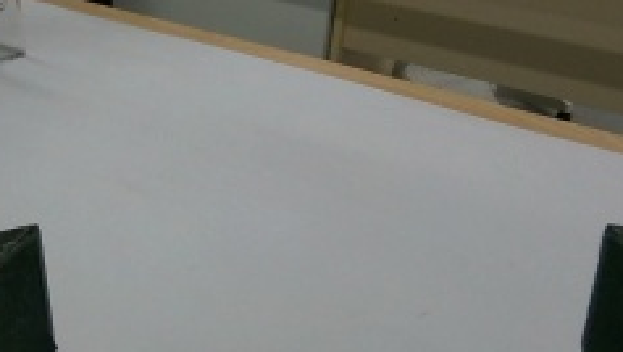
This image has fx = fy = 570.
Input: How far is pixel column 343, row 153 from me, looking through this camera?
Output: 13.3 in
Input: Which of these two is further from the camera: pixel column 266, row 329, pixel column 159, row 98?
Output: Pixel column 159, row 98
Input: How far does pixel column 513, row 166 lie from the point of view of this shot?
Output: 13.7 in
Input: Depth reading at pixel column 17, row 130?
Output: 12.5 in
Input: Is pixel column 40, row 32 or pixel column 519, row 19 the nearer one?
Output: Pixel column 40, row 32
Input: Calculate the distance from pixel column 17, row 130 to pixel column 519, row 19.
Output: 50.1 in
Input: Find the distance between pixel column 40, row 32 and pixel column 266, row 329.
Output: 15.3 in
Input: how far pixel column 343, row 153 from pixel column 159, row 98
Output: 5.3 in
